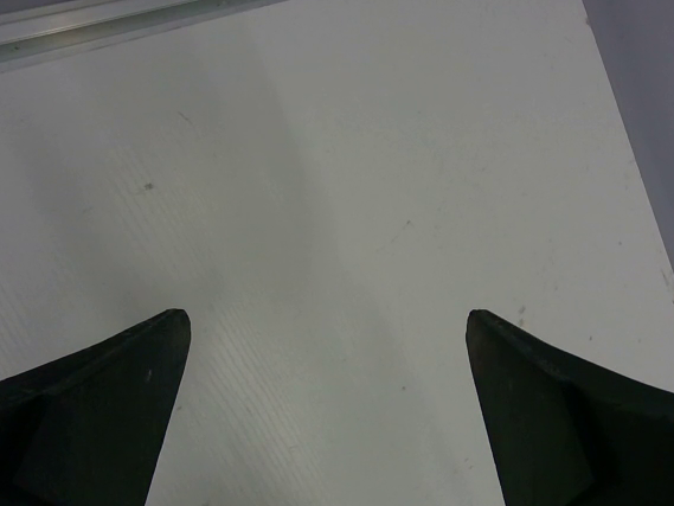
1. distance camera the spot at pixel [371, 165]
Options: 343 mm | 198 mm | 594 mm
343 mm
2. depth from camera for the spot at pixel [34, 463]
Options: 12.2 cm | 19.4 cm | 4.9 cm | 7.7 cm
7.7 cm
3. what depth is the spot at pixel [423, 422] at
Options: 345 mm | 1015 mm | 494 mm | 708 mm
345 mm
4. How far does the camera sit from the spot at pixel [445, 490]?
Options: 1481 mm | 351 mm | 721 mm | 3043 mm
351 mm
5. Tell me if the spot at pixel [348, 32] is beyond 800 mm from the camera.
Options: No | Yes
No
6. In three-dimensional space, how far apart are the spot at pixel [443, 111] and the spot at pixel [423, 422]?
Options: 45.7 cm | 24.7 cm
24.7 cm
